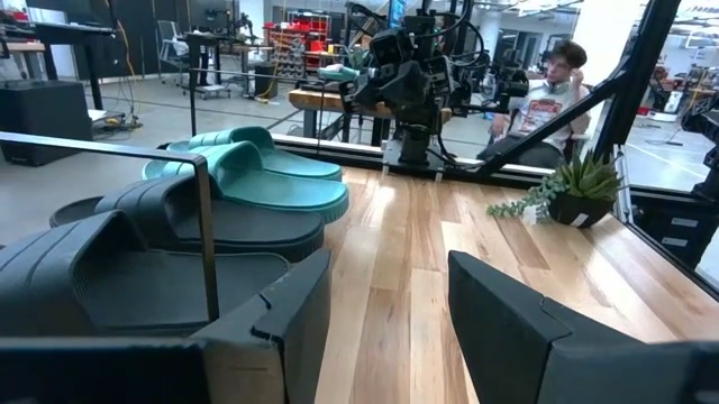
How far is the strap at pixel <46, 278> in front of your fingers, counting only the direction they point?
88 mm forward.
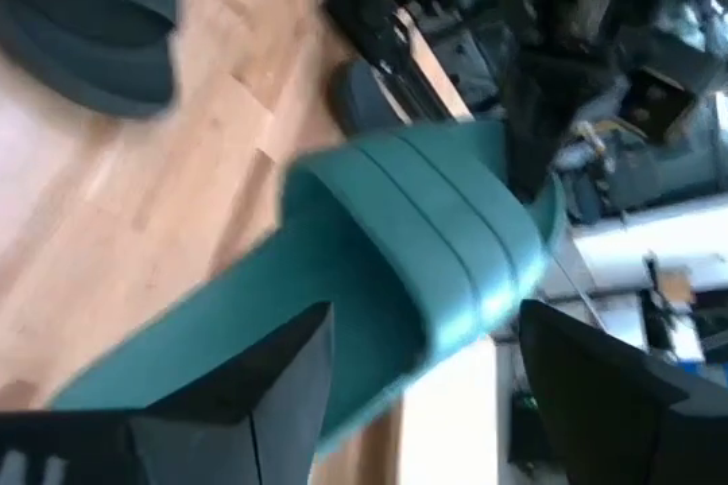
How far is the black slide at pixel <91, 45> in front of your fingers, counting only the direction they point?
165 mm forward.
